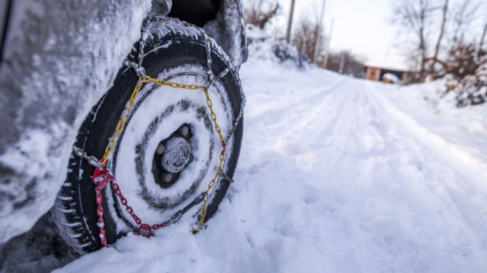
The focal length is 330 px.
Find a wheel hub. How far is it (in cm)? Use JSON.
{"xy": [172, 156], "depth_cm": 82.0}
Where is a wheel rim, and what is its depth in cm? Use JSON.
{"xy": [164, 128], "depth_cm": 79.7}
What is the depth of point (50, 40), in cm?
48.9
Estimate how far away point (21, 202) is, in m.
0.508
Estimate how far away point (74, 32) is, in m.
0.516
